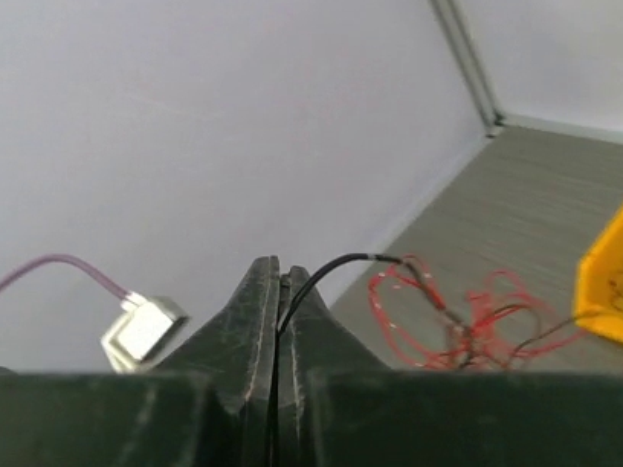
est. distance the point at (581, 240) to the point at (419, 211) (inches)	9.8
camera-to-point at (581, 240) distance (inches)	28.9
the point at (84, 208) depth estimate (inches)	27.6
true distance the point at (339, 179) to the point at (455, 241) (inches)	7.6
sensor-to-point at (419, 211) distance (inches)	36.2
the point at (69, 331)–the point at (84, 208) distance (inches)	6.3
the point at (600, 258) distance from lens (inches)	24.2
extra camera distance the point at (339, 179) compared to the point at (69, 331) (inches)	6.3
